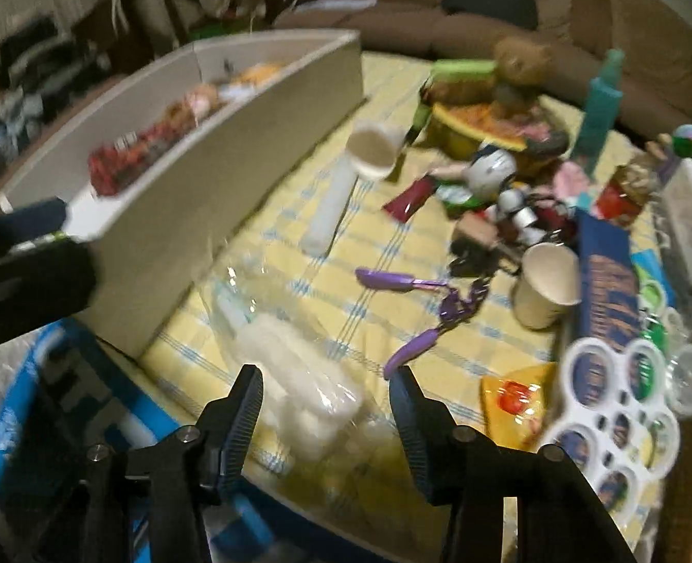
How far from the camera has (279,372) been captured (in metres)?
0.155

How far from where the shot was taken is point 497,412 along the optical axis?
0.162 m

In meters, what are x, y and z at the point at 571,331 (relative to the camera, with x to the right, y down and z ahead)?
(0.141, 0.029, 0.159)

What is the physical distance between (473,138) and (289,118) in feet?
0.552

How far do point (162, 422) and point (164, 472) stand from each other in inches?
3.45

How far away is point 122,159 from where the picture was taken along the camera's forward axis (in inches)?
12.11

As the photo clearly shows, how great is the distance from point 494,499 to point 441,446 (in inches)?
0.91

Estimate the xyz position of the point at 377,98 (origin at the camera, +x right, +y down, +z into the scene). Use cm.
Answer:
(4.8, -25.3, 38.6)

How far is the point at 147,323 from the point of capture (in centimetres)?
20.2

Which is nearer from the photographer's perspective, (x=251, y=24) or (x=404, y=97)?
(x=404, y=97)

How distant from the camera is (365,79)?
42.7 cm

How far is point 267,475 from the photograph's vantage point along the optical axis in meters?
0.159

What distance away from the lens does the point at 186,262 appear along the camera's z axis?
22.1 centimetres

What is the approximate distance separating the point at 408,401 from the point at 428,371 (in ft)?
0.336

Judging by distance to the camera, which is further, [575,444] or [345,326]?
[345,326]

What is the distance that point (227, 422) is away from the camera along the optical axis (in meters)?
0.080

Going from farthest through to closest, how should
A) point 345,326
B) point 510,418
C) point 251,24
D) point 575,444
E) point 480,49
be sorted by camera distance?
1. point 251,24
2. point 480,49
3. point 345,326
4. point 510,418
5. point 575,444
